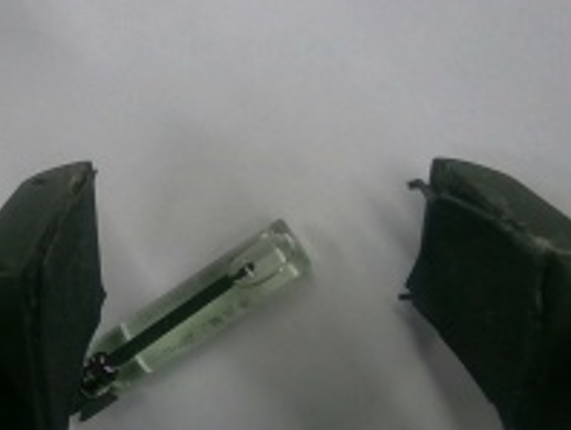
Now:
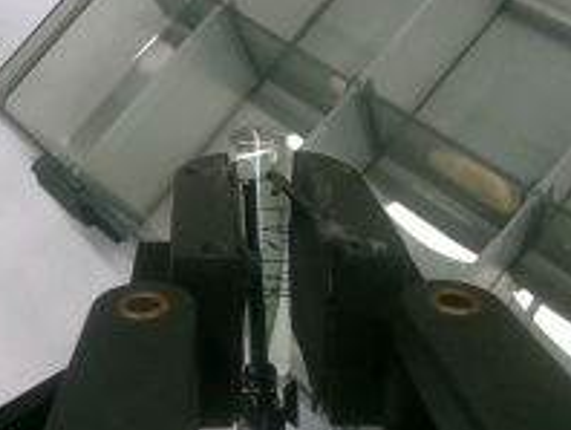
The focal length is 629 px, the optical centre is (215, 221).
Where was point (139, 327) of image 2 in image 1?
on the gripper
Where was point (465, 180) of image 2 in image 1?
out of view
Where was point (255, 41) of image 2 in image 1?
out of view
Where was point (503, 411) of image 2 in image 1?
on the gripper
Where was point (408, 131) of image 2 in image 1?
out of view
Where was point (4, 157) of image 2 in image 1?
out of view
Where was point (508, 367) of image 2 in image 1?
on the gripper
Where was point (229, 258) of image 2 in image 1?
on the gripper
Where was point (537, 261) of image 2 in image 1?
out of view
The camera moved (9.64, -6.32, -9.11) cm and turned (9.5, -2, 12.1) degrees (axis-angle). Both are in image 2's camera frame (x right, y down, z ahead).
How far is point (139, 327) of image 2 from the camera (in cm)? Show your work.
Same point in image 1: it moves with the camera, so can't triangulate
Depth by eye: about 6.9 cm
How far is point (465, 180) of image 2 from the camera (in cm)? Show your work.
Same point in image 1: out of view, so can't triangulate
Depth by eye: about 15.6 cm
